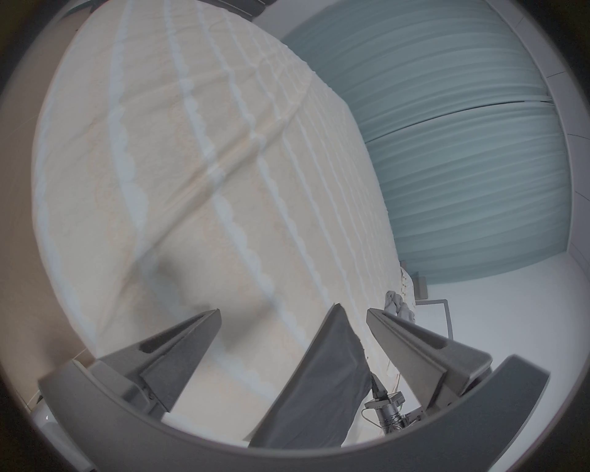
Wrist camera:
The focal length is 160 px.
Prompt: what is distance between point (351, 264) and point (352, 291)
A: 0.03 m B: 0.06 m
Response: B

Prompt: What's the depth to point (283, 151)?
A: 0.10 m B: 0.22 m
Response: B

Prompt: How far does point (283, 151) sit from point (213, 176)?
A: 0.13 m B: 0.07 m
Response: A

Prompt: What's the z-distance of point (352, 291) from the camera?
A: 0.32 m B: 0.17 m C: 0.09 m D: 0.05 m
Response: A

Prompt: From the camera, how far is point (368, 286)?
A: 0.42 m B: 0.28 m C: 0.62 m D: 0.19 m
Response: A

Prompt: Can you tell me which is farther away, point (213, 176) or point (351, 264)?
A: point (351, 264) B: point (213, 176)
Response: A

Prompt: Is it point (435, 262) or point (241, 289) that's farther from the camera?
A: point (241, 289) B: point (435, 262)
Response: B

